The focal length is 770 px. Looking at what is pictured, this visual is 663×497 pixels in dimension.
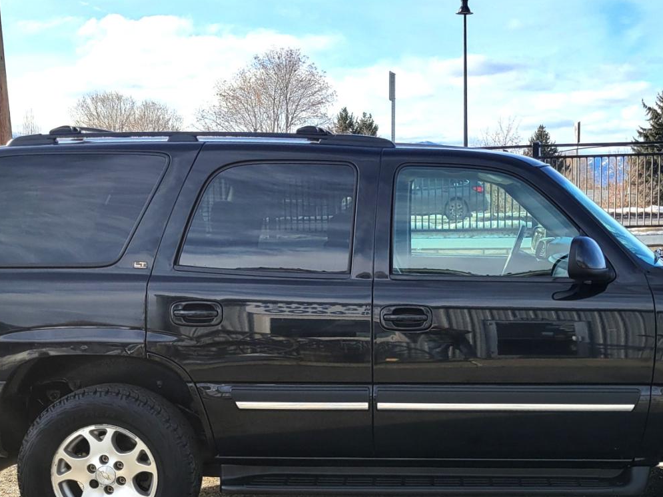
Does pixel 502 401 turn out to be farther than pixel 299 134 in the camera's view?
No

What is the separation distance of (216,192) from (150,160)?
14.3 inches

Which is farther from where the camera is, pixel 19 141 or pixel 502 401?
pixel 19 141

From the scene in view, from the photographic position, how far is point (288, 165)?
361 cm

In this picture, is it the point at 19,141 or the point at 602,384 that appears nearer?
the point at 602,384

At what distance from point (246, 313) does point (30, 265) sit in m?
1.02

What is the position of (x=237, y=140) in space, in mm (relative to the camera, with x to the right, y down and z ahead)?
(-448, -523, 3778)

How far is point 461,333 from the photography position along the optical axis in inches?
130

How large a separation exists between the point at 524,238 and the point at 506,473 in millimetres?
1083

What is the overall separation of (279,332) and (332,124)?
40.0 metres

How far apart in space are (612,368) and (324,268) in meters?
1.35

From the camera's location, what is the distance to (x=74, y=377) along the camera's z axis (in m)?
3.67

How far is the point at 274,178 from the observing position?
3600mm

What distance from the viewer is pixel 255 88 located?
41.5 metres

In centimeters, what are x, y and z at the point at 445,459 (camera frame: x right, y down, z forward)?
(52, 96, 347)

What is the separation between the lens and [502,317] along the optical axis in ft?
10.8

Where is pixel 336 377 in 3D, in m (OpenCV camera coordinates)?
(0.02, 0.57, 3.40)

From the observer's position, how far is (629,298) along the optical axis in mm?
3275

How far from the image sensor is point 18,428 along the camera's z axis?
3.79 m

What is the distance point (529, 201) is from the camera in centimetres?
350

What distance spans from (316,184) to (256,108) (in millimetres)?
38979
